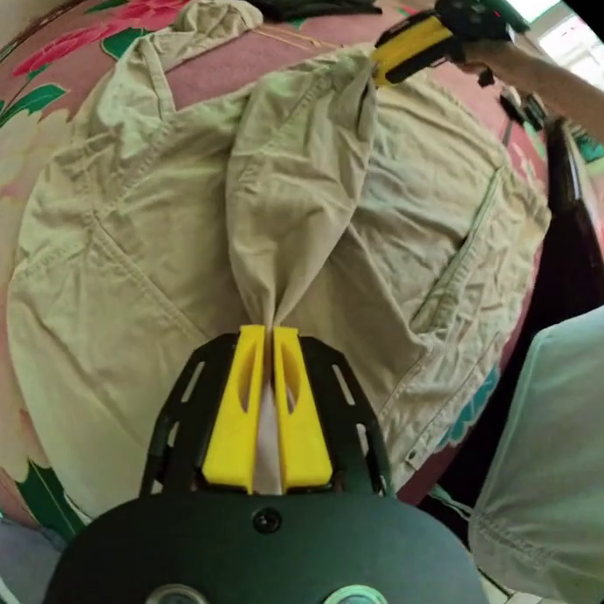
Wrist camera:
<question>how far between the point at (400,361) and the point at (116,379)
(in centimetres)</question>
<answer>About 26.2 cm apart.</answer>
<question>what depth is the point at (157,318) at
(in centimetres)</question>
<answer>Somewhere near 19.4 cm.</answer>
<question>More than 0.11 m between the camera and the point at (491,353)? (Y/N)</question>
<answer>Y</answer>
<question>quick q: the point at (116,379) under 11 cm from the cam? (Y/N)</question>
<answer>N</answer>
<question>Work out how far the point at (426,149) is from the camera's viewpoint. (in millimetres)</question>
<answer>Approximately 294 mm.</answer>
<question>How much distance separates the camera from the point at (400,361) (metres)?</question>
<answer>Looks like 0.216 m.</answer>
